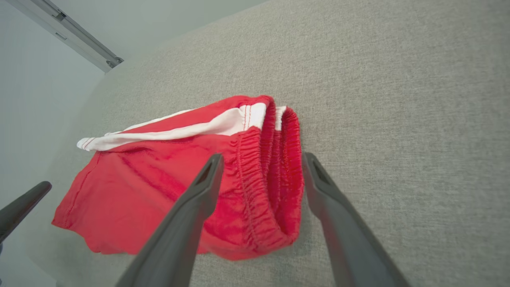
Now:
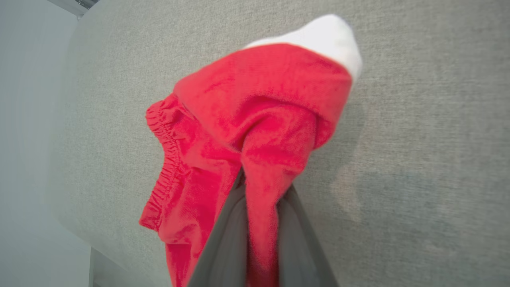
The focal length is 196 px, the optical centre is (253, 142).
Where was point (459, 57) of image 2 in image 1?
[423, 64]
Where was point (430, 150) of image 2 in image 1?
[417, 125]
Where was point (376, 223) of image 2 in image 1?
[385, 192]
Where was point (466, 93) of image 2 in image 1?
[434, 84]
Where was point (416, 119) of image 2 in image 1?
[401, 105]
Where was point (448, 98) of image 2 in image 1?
[422, 89]
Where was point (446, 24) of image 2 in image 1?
[409, 46]
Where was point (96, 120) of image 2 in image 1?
hidden
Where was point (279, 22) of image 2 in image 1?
[287, 55]
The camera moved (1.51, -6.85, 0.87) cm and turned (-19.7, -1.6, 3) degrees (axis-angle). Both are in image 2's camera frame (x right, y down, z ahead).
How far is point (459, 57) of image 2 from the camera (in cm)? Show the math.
In image 1: (423, 64)
Lens distortion: too large to triangulate
Estimated depth ≈ 11.0 cm
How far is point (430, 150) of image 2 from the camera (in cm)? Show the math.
In image 1: (417, 125)
Lens distortion: too large to triangulate
Estimated depth ≈ 11.3 cm
